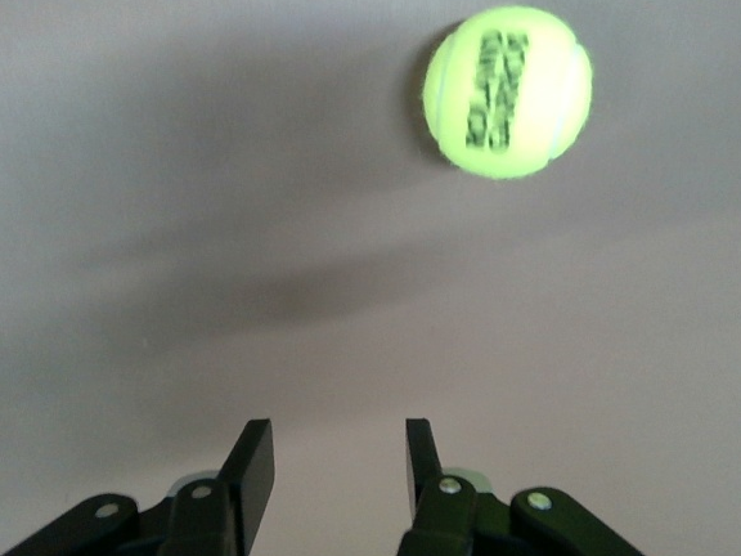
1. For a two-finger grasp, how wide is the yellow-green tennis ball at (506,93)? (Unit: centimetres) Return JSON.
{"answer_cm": 6.3}
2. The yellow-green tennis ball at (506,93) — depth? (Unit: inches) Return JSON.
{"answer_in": 7.0}
